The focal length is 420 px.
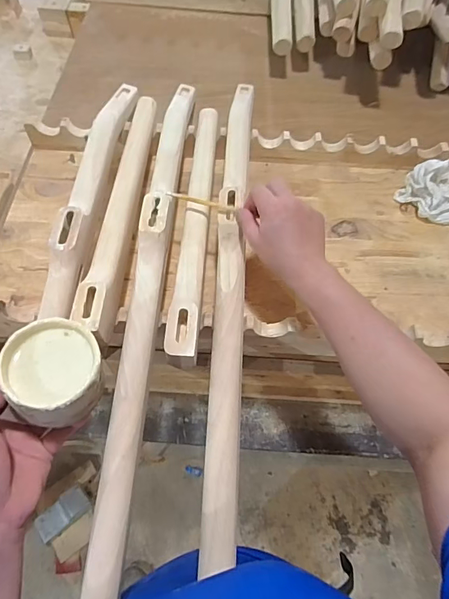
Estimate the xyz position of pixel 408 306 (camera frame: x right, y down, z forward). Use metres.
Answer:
(0.246, 0.009, 0.561)

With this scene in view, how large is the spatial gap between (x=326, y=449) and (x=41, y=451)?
0.447 metres

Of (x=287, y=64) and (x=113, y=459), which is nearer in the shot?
(x=113, y=459)

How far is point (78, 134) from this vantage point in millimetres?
663

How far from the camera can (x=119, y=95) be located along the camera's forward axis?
0.705m

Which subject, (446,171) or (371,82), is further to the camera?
(371,82)

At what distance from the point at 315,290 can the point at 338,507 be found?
1114 millimetres

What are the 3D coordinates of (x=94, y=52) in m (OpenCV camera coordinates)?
(-0.267, -0.508, 0.862)

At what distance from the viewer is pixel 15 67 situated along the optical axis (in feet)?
3.551

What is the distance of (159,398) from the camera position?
2.265 ft

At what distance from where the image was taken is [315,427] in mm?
671

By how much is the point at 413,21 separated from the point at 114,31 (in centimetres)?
59.3

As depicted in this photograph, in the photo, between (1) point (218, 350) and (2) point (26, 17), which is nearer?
(1) point (218, 350)

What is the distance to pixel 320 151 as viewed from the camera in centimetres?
66.3

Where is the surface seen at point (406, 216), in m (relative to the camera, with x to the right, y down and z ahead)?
(0.279, -0.128, 0.641)

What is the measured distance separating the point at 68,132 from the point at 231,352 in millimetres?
461

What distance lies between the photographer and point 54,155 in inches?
26.97

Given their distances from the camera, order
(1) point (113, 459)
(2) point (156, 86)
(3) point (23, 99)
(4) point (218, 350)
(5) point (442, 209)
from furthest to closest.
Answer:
(3) point (23, 99), (2) point (156, 86), (5) point (442, 209), (4) point (218, 350), (1) point (113, 459)

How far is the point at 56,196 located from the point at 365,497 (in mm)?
1219

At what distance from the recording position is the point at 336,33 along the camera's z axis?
762 mm

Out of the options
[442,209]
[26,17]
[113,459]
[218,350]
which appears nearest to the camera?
[113,459]

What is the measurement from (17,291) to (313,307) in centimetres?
39.4

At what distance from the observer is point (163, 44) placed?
892 millimetres
